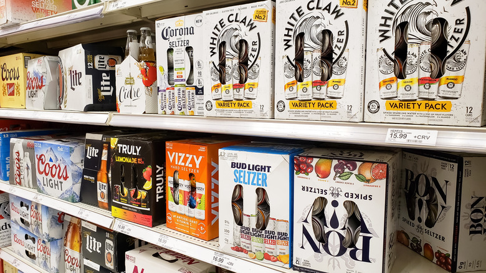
The physical length of the price tag at pixel [412, 136] comes to roughly 8.3cm.
In real life, the corona hard seltzer box at pixel [180, 65] is about 23.5cm long.
The price tag at pixel [412, 136] has a depth from the camera of 68.9cm.
From the viewpoint of this photo, the corona hard seltzer box at pixel [180, 65] is 99.9cm away.
